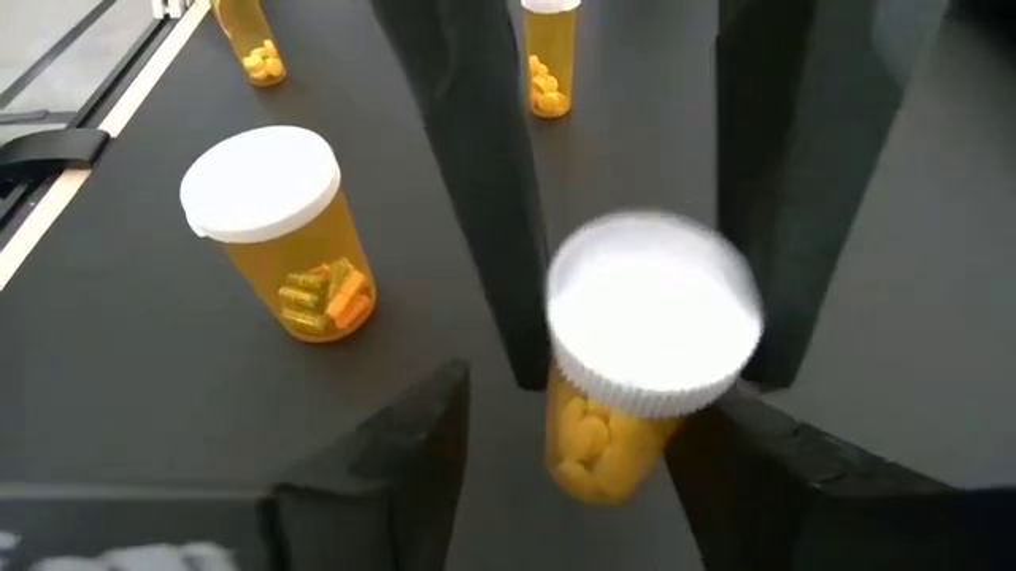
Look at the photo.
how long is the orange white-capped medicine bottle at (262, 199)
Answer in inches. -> around 2.9 in
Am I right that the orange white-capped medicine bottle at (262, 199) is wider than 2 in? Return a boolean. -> False
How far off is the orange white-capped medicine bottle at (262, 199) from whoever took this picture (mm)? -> It's roughly 147 mm from the lens.
